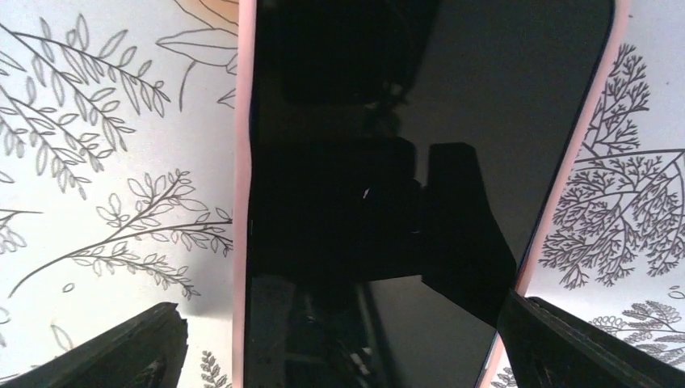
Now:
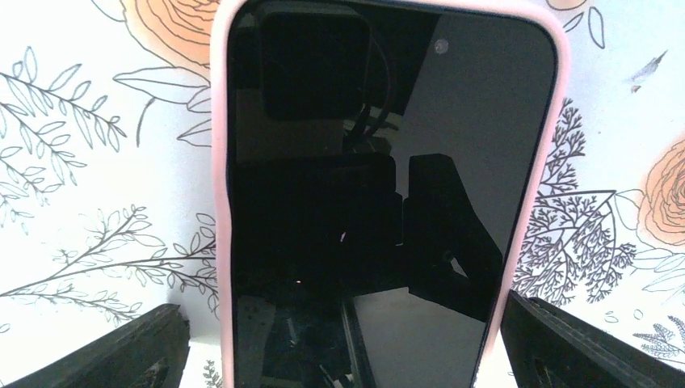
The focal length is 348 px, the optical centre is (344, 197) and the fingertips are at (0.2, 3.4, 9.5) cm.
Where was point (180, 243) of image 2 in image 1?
[222, 208]
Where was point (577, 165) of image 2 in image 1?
[640, 121]
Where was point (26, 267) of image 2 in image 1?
[82, 231]
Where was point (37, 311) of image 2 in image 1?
[96, 272]
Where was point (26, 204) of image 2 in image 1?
[83, 170]
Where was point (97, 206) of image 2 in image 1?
[145, 171]
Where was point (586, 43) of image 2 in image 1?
out of view
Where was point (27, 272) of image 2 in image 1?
[84, 236]
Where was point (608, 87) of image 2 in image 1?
[682, 30]
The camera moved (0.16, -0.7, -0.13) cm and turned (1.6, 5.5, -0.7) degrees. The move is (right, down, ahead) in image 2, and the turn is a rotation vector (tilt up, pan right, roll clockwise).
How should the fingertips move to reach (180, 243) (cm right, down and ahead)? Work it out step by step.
In image 1: (222, 208)
Lens distortion: small
Without the rotation = (222, 208) rotated by (-1.6, -5.5, 0.7) degrees = (183, 217)
Disparity in y = 217 - 243 = -26 px
Pixels from centre = 217 - 197 = 20 px
Depth = (focal length * move down - pixels from centre * move ahead) / disparity = (348 * (-0.7) - 20 * (-0.13)) / (-26) = (-243.6 - (-2.6)) / (-26) = -241 / (-26) = 9.3 cm
Right of the camera = (x - centre x) * depth / focal length = (180 - 344) * 9.3 / 348 = -4.4 cm
Down from the camera = (y - centre y) * depth / focal length = (243 - 197) * 9.3 / 348 = 1.2 cm
Offset = (right, down, depth) - fingertips = (-4.4, 1.2, 9.3) - (0.2, 3.4, 9.5) = (-4.6, -2.2, -0.2) cm
Between the fingers? no
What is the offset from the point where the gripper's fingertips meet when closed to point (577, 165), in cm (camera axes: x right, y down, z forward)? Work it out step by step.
In image 1: (640, 121)
Lens distortion: small
Without the rotation = (640, 121) rotated by (-1.6, -5.5, 0.7) degrees = (586, 139)
Disparity in y = 139 - 165 = -26 px
Pixels from centre = 139 - 197 = -58 px
Depth = (focal length * move down - pixels from centre * move ahead) / disparity = (348 * (-0.7) - (-58) * (-0.13)) / (-26) = (-243.6 - 7.54) / (-26) = -251.14 / (-26) = 9.7 cm
Right of the camera = (x - centre x) * depth / focal length = (577 - 344) * 9.7 / 348 = 6.5 cm
Down from the camera = (y - centre y) * depth / focal length = (165 - 197) * 9.7 / 348 = -0.9 cm
Offset = (right, down, depth) - fingertips = (6.5, -0.9, 9.7) - (0.2, 3.4, 9.5) = (6.3, -4.3, 0.2) cm
Between the fingers? no
